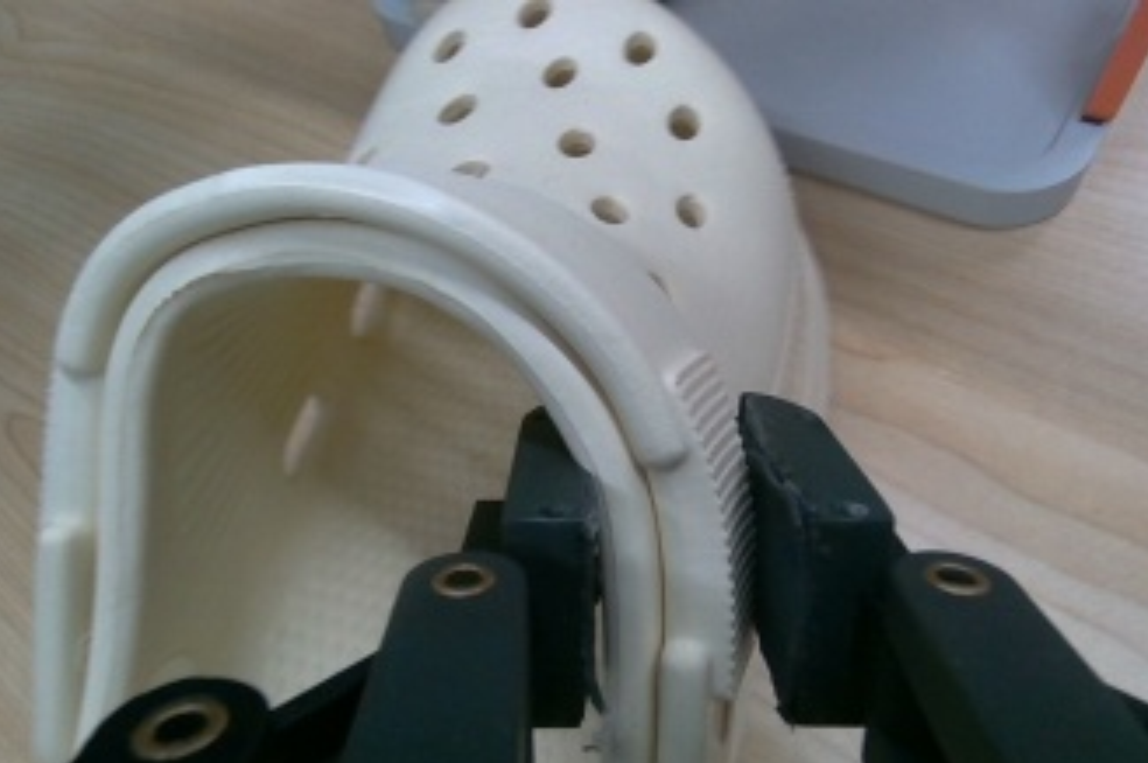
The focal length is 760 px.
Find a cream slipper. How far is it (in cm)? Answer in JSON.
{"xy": [330, 313], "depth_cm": 13.0}
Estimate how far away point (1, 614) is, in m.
0.189
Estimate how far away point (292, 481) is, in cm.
14.1
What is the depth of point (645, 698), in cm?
8.2
